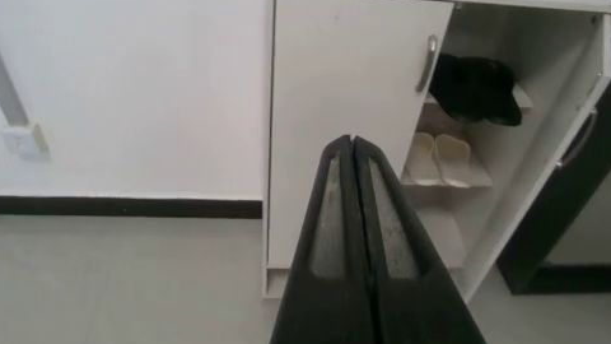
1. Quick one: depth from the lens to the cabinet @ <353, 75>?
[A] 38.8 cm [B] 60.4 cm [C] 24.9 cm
[B] 60.4 cm
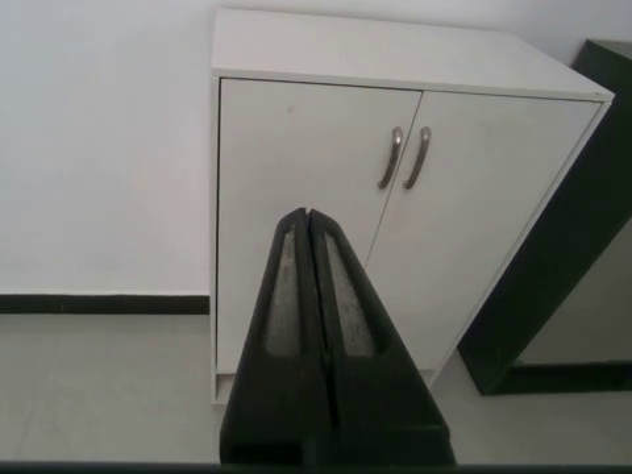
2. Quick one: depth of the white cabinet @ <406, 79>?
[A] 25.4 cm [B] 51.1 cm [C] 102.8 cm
[B] 51.1 cm
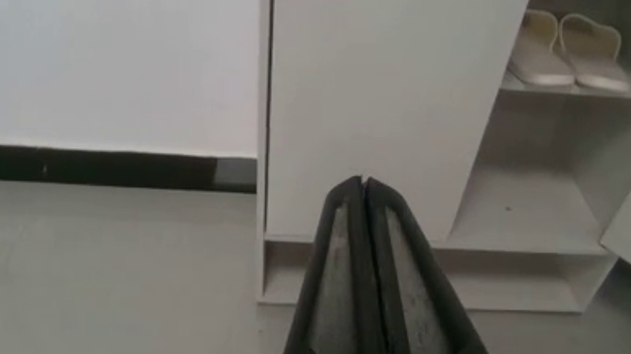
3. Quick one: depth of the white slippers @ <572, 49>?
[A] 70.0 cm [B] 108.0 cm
[A] 70.0 cm
